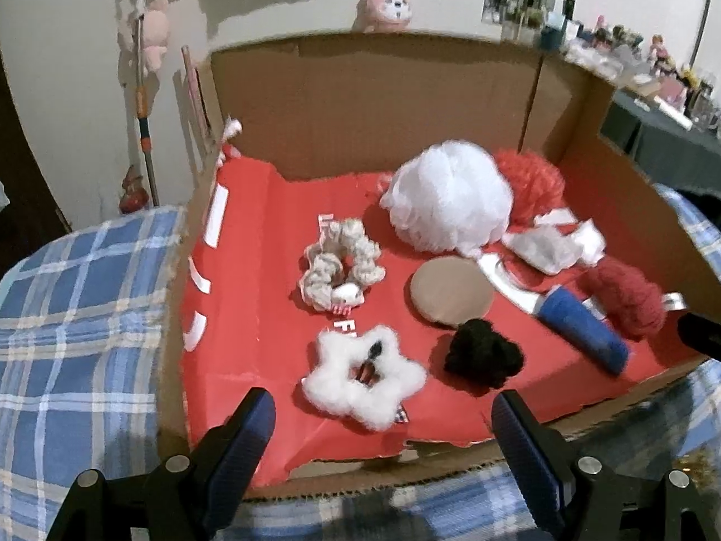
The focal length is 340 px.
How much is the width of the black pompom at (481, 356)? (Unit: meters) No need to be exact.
Approximately 0.03 m

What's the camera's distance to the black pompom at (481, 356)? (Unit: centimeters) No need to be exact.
Approximately 17 cm

